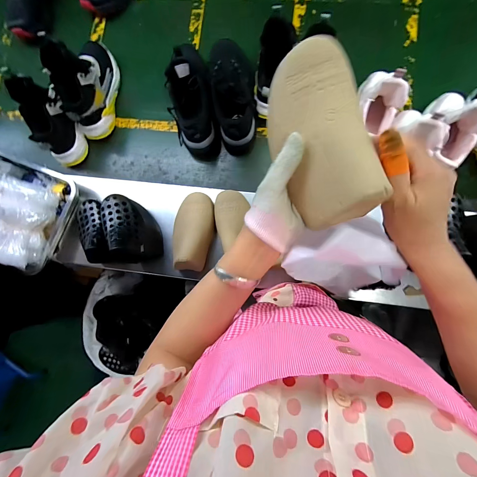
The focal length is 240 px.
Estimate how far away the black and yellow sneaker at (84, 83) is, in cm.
62.3
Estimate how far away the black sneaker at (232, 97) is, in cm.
61.5
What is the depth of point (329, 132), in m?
0.224
